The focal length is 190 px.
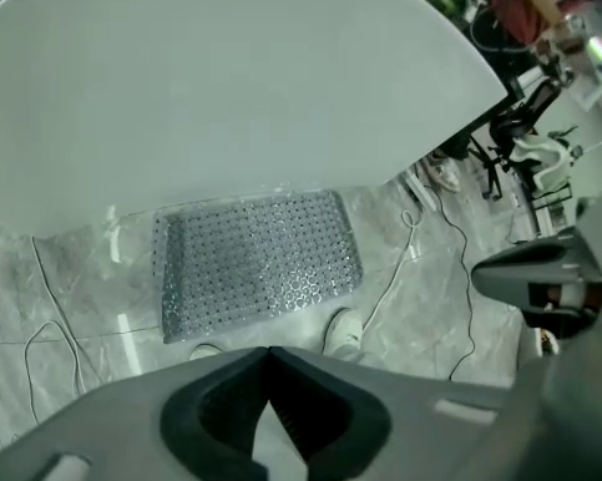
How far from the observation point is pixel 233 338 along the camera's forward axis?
0.441 meters

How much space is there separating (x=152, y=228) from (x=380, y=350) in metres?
0.855

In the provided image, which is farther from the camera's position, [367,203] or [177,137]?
[367,203]

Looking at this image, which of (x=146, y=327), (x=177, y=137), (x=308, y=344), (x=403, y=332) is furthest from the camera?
(x=403, y=332)

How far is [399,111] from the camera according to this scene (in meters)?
0.358

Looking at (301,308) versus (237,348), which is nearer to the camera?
(237,348)

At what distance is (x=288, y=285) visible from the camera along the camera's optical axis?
530 mm

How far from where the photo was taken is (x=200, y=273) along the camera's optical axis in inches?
17.67

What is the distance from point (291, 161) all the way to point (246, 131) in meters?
0.157

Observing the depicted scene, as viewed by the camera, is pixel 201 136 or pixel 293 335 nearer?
pixel 201 136

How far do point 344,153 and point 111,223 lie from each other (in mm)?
686

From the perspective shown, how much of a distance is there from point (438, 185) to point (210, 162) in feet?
3.673

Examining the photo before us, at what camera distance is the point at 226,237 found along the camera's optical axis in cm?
49.9

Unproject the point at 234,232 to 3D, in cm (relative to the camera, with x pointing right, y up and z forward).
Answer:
(-18.6, 2.5, 51.2)

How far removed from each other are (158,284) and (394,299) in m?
0.784

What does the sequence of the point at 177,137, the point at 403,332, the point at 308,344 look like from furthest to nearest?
1. the point at 403,332
2. the point at 308,344
3. the point at 177,137

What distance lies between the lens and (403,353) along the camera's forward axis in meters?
0.649

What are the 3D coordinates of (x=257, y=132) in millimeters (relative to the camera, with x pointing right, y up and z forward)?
(-76, 205, 327)

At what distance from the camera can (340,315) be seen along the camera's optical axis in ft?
1.819

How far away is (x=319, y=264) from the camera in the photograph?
0.581 meters

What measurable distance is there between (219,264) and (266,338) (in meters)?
0.243

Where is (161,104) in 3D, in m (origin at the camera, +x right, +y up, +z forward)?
(-0.187, 0.202, 0.193)

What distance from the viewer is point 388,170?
0.649 m
